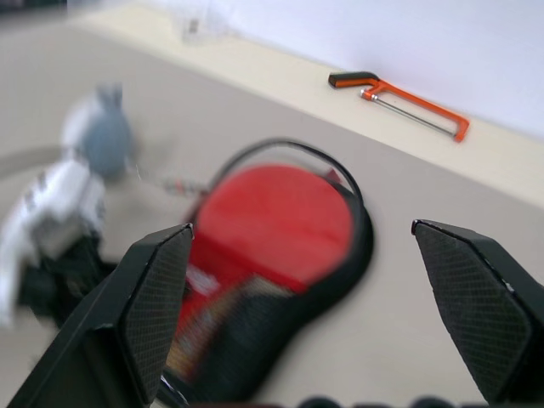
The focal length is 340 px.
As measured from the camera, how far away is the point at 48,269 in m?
0.219

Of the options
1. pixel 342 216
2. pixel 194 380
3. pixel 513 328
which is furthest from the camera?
pixel 342 216

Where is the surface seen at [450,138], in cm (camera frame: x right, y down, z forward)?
(27.8, -10.0, 50.5)

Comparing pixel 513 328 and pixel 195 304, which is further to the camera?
pixel 195 304

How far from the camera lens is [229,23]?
0.712 meters

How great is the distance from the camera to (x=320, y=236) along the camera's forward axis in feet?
1.001

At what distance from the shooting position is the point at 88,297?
65 millimetres

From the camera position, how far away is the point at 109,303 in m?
0.063

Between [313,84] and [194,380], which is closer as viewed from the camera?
[194,380]

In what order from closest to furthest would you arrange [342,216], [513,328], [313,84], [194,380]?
[513,328] → [194,380] → [342,216] → [313,84]

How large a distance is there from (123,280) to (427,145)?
1.634 ft

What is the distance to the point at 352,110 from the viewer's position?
1.748ft

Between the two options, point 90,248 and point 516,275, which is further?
point 90,248

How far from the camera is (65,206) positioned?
8.97 inches

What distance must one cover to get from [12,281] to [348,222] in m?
0.267

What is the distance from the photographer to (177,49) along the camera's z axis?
61.6 cm

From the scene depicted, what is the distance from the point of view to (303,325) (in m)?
0.266

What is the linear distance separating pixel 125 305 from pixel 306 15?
26.86 inches

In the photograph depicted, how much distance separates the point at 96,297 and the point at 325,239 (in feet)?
0.837

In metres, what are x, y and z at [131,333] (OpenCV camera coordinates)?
(-0.026, 0.024, 0.062)

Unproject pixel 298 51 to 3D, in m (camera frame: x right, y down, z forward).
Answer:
(0.063, -0.309, 0.676)

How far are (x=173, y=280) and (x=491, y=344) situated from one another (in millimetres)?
74

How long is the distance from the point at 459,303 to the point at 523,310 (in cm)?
2.0
